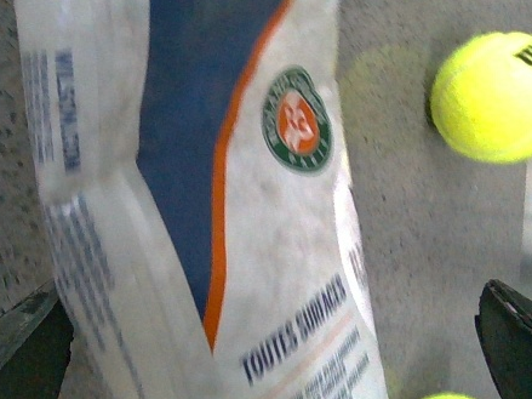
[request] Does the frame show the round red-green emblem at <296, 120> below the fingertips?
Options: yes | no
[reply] no
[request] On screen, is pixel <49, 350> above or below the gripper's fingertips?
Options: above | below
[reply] below
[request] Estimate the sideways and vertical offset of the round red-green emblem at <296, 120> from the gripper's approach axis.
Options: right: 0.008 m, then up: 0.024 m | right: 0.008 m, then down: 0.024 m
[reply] right: 0.008 m, then up: 0.024 m
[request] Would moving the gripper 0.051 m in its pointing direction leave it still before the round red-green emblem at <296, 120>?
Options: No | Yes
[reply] No
